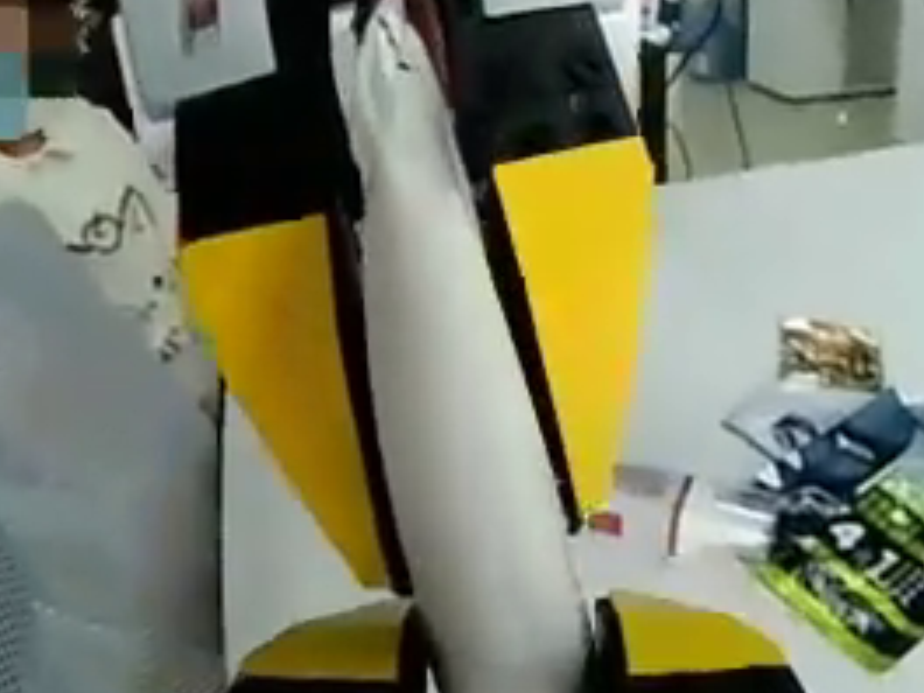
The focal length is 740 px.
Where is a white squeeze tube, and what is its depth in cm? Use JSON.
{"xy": [449, 488], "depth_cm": 8.5}
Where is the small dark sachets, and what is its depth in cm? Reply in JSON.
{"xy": [869, 530], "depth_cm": 28.8}
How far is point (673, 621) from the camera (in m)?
0.095
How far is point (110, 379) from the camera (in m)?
0.333
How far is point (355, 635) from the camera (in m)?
0.093
